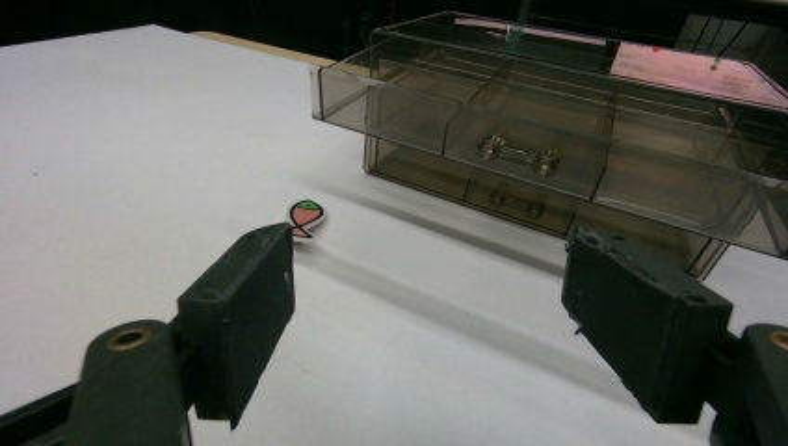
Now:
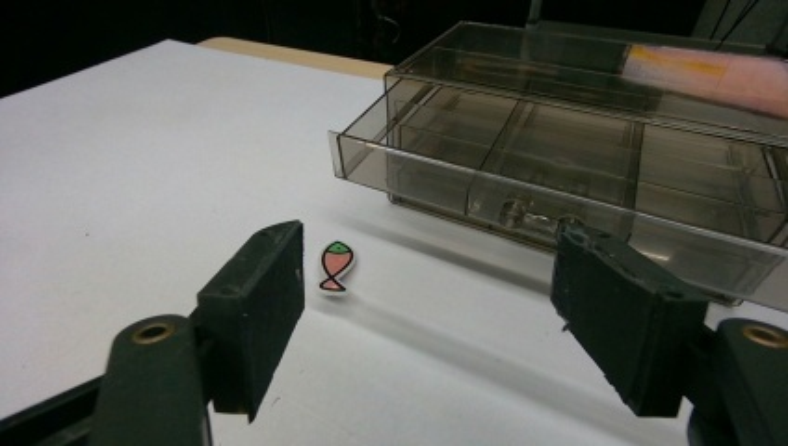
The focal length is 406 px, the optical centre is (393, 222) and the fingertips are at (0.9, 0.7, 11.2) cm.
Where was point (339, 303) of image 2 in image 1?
[304, 253]
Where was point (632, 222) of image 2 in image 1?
[609, 155]
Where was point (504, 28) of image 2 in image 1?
[492, 19]
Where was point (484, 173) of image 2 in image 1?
[468, 104]
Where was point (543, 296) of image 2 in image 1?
[516, 263]
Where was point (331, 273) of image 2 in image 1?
[299, 223]
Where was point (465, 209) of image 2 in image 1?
[442, 150]
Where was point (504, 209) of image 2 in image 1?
[481, 142]
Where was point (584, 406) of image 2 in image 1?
[551, 358]
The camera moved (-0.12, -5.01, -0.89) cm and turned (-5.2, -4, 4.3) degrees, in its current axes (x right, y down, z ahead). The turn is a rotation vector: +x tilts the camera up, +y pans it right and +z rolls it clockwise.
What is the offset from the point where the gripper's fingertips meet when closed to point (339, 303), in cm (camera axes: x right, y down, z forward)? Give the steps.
Match in image 1: (304, 253)
Lens distortion: small
Without the rotation = (304, 253) rotated by (5.2, 4, -4.3) degrees = (335, 221)
Parallax in y = 221 - 303 = -82 px
Pixels from centre = 221 - 222 = -1 px
Depth = (focal length * move down - pixels from centre * move ahead) / parallax = (406 * (-5.01) - (-1) * (-0.89)) / (-82) = (-2034.06 - 0.89) / (-82) = -2034.95 / (-82) = 24.8 cm
Right of the camera = (x - centre x) * depth / focal length = (339 - 393) * 24.8 / 406 = -3.3 cm
Down from the camera = (y - centre y) * depth / focal length = (303 - 222) * 24.8 / 406 = 4.9 cm
Offset = (right, down, depth) - fingertips = (-3.3, 4.9, 24.8) - (0.9, 0.7, 11.2) = (-4.2, 4.2, 13.6) cm
Between the fingers? no
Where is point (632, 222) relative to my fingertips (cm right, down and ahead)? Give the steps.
Match in image 1: (609, 155)
Lens distortion: small
Without the rotation = (609, 155) rotated by (5.2, 4, -4.3) degrees = (645, 95)
Parallax in y = 95 - 222 = -127 px
Pixels from centre = 95 - 222 = -127 px
Depth = (focal length * move down - pixels from centre * move ahead) / parallax = (406 * (-5.01) - (-127) * (-0.89)) / (-127) = (-2034.06 - 113.03) / (-127) = -2147.09 / (-127) = 16.9 cm
Right of the camera ≈ 10.1 cm
Down from the camera ≈ 0.0 cm
Offset = (right, down, depth) - fingertips = (10.1, 0.0, 16.9) - (0.9, 0.7, 11.2) = (9.2, -0.7, 5.7) cm
Between the fingers? no
